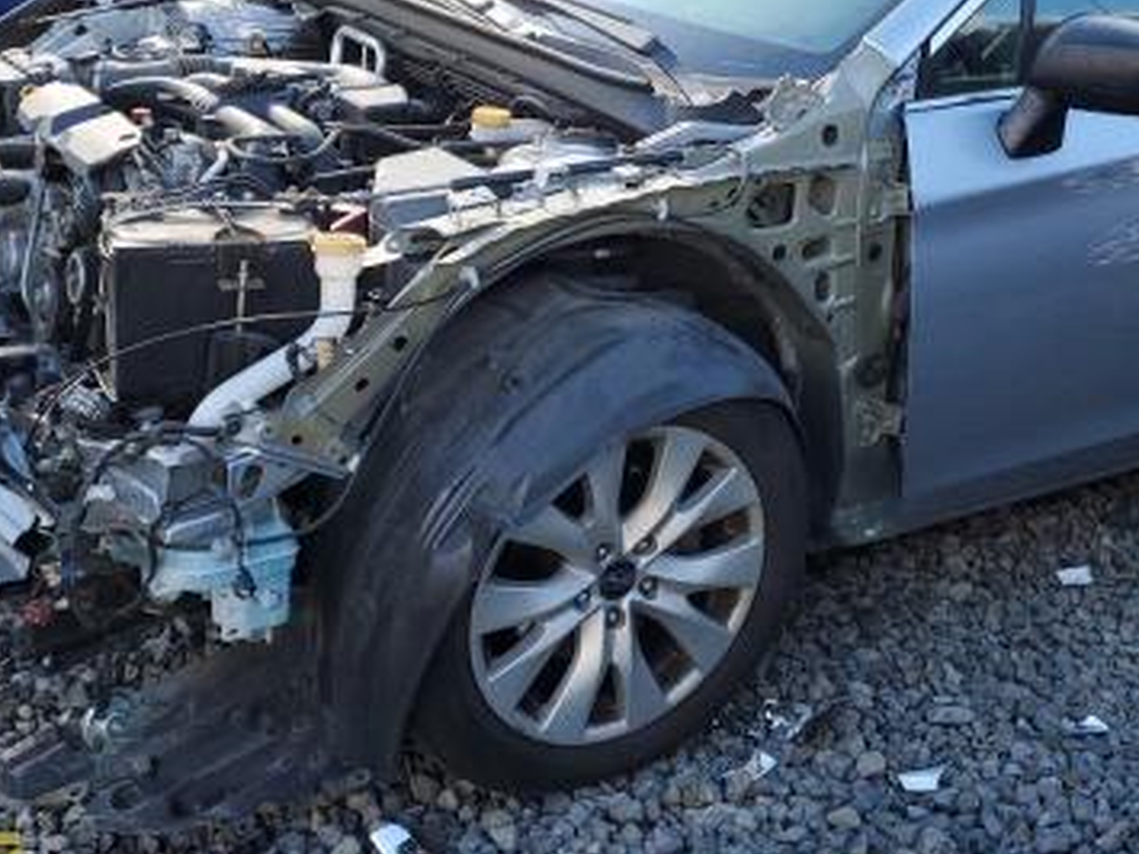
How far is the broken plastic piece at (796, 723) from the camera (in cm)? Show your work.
Endpoints: (762, 713), (830, 713)
Actual size: about 13.1 cm
Size in pixels = 830 - 762 = 68 px
Focal length: about 1970 px
Distance from the camera = focal length * actual size / size in pixels = 1970 * 13.1 / 68 = 379.5 cm
